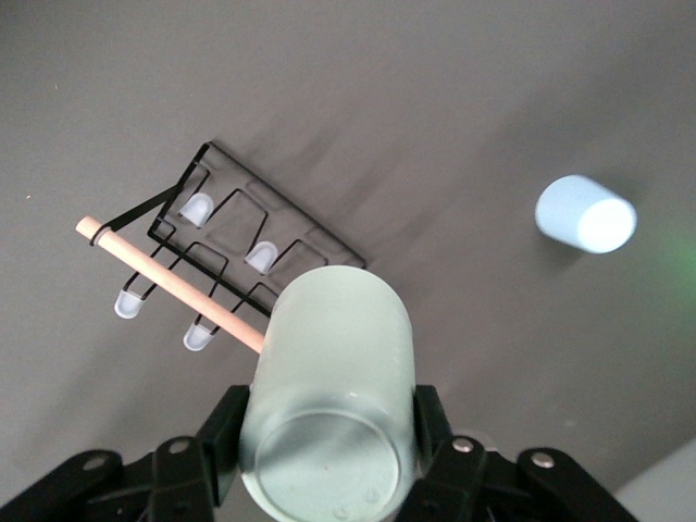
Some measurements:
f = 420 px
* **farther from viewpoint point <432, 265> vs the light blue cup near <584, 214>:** point <432, 265>
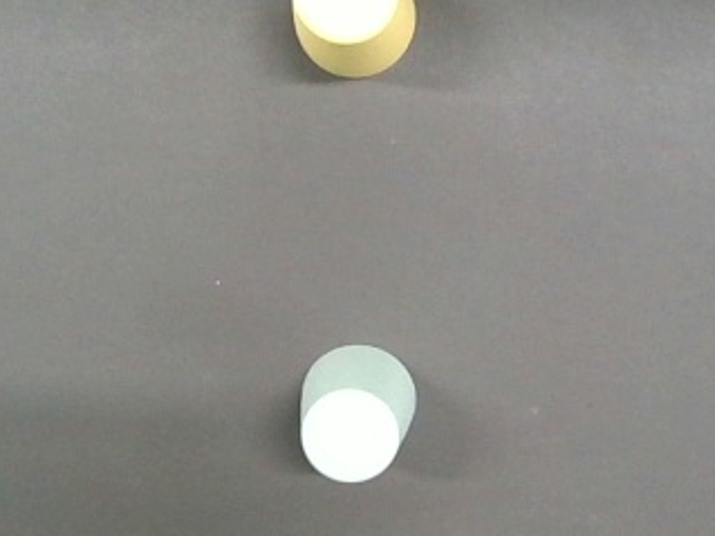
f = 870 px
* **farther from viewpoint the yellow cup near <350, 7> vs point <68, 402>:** point <68, 402>
